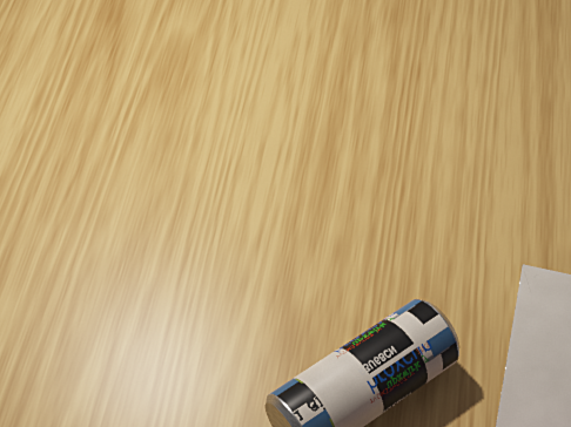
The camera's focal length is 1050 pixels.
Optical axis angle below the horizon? approx. 54 deg
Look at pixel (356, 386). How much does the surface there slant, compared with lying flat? approx. 24 deg
